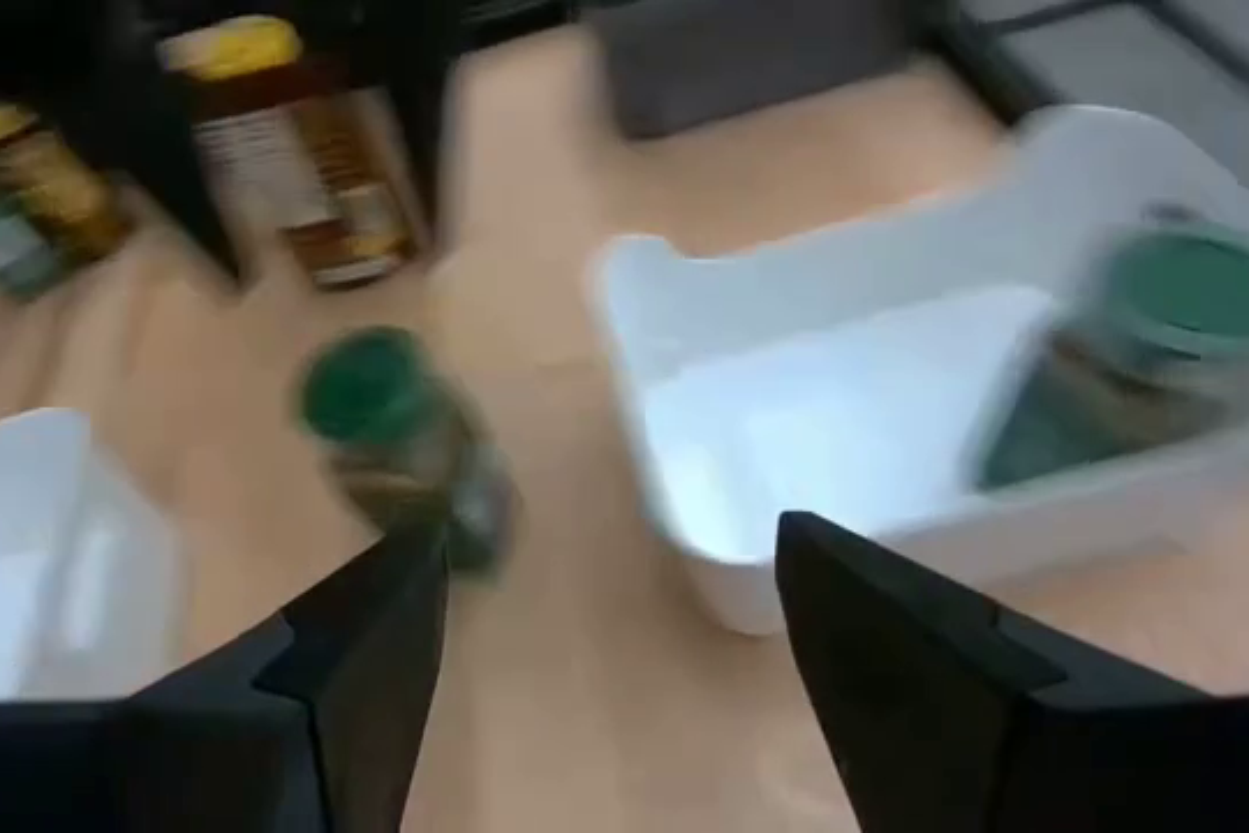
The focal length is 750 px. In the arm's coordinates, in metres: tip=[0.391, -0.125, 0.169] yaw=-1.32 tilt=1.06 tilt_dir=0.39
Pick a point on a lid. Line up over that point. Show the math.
Lid: pixel (366, 389)
Where the gripper would land: (701, 806)
Error right in the picture ≈ -0.079 m
Error up in the picture ≈ 0.095 m
Picture right, in the arm's axes = (cos(yaw), sin(yaw)) = (cos(-1.32), sin(-1.32)) = (0.248, -0.969)
Picture up, in the arm's axes = (-sin(yaw), cos(yaw)) = (0.969, 0.248)
Move = error right × picture right + error up × picture up = -0.079 × (0.248, -0.969) + 0.095 × (0.969, 0.248) = (0.072, 0.100) m
Target = tip + move = (0.391, -0.125) + (0.072, 0.100) = (0.463, -0.025) m
Distance to move = √(0.072² + 0.100²) = 0.123 m
Already lined up (within 0.02 m)? 0.123 ≥ 0.02, so no
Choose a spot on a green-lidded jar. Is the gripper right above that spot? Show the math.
Green-lidded jar: pixel (412, 454)
Where the gripper would land: (701, 806)
Error right in the picture ≈ -0.072 m
Error up in the picture ≈ 0.083 m
Picture right, in the arm's axes = (cos(yaw), sin(yaw)) = (cos(-1.32), sin(-1.32)) = (0.248, -0.969)
Picture up, in the arm's axes = (-sin(yaw), cos(yaw)) = (0.969, 0.248)
Move = error right × picture right + error up × picture up = -0.072 × (0.248, -0.969) + 0.083 × (0.969, 0.248) = (0.063, 0.090) m
Target = tip + move = (0.391, -0.125) + (0.063, 0.090) = (0.454, -0.035) m
Distance to move = √(0.063² + 0.090²) = 0.110 m
Lined up (within 0.02 m)? 0.110 ≥ 0.02, so no
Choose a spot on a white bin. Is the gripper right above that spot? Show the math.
White bin: pixel (819, 355)
Where the gripper would land: (701, 806)
Error right in the picture ≈ 0.074 m
Error up in the picture ≈ 0.171 m
Picture right, in the arm's axes = (cos(yaw), sin(yaw)) = (cos(-1.32), sin(-1.32)) = (0.248, -0.969)
Picture up, in the arm's axes = (-sin(yaw), cos(yaw)) = (0.969, 0.248)
Move = error right × picture right + error up × picture up = 0.074 × (0.248, -0.969) + 0.171 × (0.969, 0.248) = (0.184, -0.029) m
Target = tip + move = (0.391, -0.125) + (0.184, -0.029) = (0.575, -0.154) m
Distance to move = √(0.184² + (-0.029)²) = 0.186 m
Lined up (within 0.02 m)? 0.186 ≥ 0.02, so no
